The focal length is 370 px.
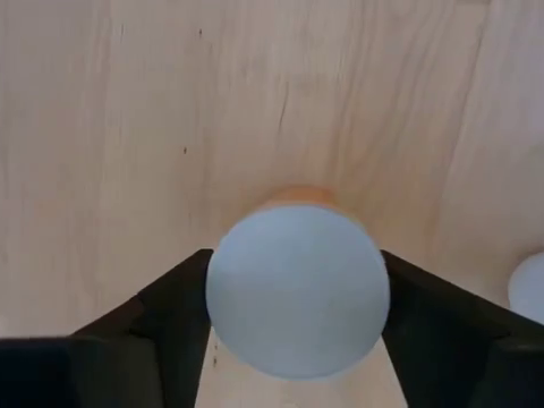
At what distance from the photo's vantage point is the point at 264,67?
0.144 meters

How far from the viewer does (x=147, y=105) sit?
0.151 meters

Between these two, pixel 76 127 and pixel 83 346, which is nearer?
pixel 83 346

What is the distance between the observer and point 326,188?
0.488 feet

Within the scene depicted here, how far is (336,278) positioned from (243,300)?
2.3 cm

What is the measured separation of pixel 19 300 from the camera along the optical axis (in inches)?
6.79

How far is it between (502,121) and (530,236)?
0.046 meters

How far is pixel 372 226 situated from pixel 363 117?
0.043m

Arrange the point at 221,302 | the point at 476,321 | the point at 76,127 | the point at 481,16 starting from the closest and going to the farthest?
the point at 476,321 < the point at 221,302 < the point at 481,16 < the point at 76,127

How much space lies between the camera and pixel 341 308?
0.282 feet

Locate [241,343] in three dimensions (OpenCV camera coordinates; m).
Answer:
(-0.007, 0.034, 0.088)

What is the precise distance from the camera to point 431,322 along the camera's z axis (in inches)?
2.93

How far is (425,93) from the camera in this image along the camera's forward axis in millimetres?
140

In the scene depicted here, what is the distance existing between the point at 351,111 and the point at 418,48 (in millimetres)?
33

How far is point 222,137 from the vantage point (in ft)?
0.492

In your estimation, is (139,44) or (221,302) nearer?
(221,302)

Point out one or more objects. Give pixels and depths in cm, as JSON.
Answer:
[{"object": "bottle", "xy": [297, 291], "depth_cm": 8.6}]

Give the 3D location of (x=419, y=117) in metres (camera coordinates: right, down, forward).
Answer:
(0.056, -0.033, 0.141)
